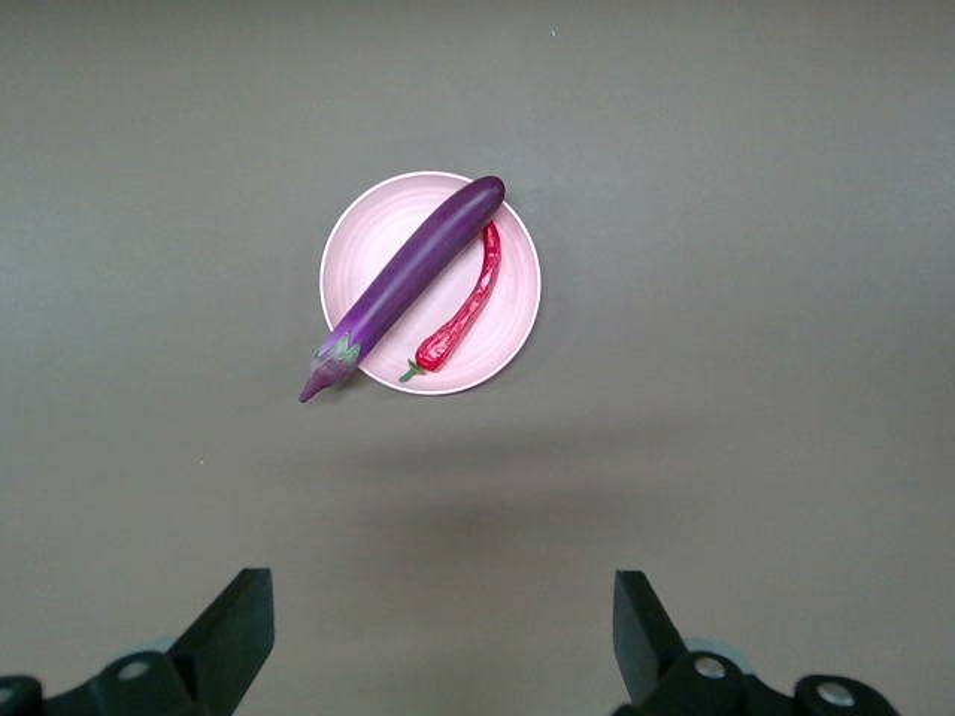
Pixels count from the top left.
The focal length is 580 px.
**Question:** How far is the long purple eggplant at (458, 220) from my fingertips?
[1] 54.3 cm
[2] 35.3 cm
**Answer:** [2]

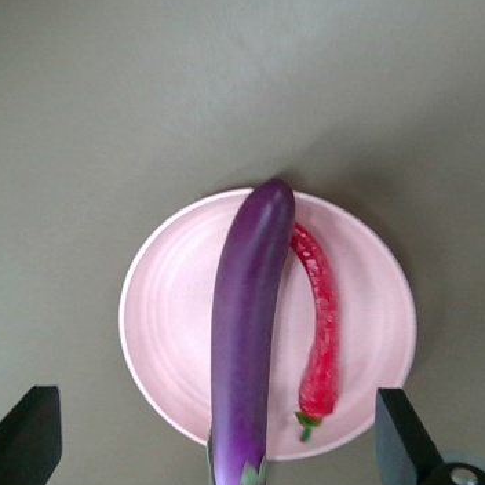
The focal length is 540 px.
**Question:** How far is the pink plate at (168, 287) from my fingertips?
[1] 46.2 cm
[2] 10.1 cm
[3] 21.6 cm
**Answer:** [3]

